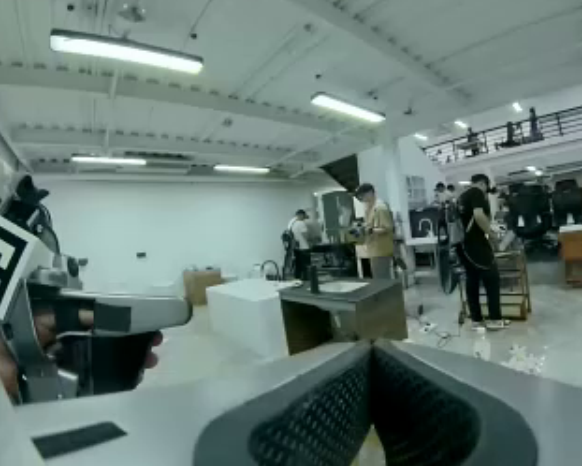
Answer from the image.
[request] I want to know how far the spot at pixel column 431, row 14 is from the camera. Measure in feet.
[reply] Estimated at 5.6 feet.
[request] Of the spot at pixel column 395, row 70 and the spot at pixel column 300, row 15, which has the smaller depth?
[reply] The spot at pixel column 300, row 15, by the look of it.
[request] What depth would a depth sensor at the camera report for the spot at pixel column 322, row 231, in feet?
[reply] Maybe 17.6 feet.
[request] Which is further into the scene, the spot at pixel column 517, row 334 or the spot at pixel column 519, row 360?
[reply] Farther: the spot at pixel column 517, row 334
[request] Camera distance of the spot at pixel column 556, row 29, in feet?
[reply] Roughly 4.8 feet.
